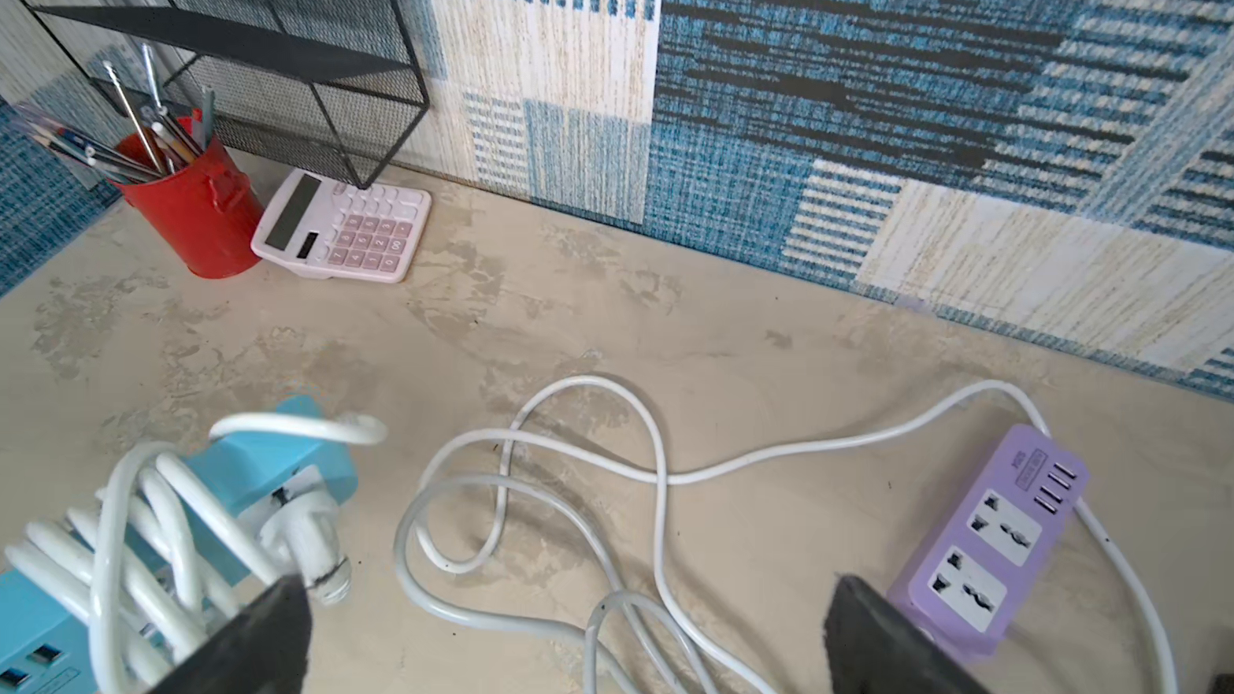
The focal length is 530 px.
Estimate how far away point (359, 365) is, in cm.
47.5
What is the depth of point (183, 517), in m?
0.199
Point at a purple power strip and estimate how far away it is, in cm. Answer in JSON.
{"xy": [969, 577], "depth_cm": 32.6}
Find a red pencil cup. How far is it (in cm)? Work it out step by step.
Pixel: (203, 209)
Endpoints: (178, 172), (228, 276)
Span in pixels = √((228 − 178)² + (276 − 172)²) = 115 px
Physical span ≈ 10.8 cm
Distance from the camera = focal length × physical span ÷ span in pixels = 530 × 10.8 ÷ 115 = 49.8 cm
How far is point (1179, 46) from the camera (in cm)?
30.2
